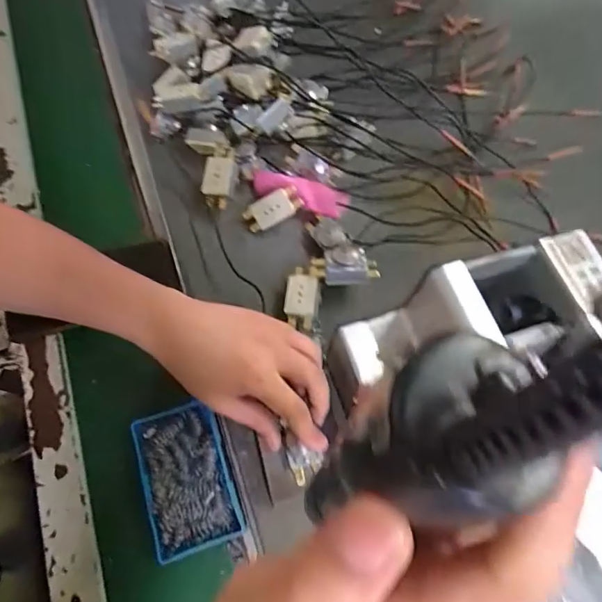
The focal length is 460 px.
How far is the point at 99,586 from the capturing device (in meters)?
0.367

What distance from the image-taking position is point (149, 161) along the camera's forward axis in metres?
0.496

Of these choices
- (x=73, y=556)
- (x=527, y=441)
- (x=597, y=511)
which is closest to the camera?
(x=527, y=441)

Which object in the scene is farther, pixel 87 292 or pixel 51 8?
pixel 51 8

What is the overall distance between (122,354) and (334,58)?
0.418m

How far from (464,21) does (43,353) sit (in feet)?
2.111

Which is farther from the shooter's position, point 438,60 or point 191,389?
point 438,60

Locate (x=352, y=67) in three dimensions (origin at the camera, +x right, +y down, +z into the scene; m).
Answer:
(0.061, -0.277, 0.544)

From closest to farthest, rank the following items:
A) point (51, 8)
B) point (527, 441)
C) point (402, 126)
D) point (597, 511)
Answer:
1. point (527, 441)
2. point (597, 511)
3. point (402, 126)
4. point (51, 8)

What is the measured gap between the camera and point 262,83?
1.622 feet

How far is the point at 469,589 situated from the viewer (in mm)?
108

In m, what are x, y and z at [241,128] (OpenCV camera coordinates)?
(-0.062, -0.180, 0.478)

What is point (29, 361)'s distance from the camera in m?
0.432

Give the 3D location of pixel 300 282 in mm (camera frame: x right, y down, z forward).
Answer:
(0, -17, 424)

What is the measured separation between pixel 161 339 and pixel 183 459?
0.124 m

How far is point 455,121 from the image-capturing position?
1.611 feet

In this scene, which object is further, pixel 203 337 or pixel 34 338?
pixel 34 338

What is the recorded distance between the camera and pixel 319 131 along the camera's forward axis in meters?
0.489

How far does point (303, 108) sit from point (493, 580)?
1.560 ft

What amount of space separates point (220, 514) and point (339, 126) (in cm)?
38.8

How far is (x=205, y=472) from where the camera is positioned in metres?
0.387

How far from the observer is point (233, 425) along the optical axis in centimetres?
38.8
